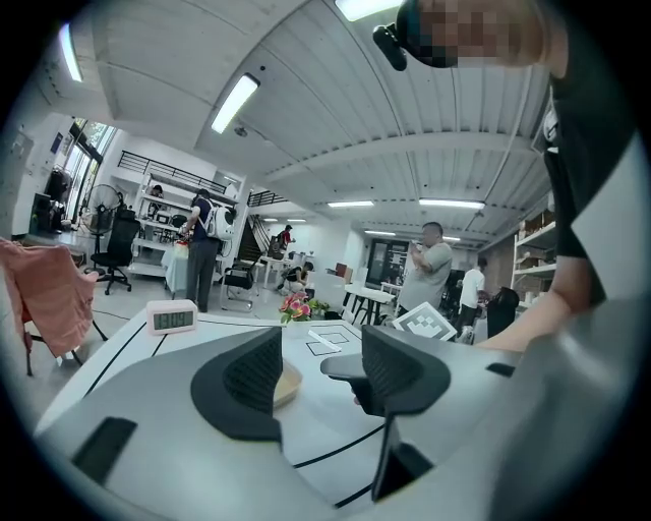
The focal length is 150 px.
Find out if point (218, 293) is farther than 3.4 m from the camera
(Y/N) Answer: N.
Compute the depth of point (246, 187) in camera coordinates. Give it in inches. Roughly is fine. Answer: Maybe 132 in.
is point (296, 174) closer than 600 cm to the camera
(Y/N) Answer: Y.
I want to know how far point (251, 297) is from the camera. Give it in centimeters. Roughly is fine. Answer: Somewhere near 263 cm.
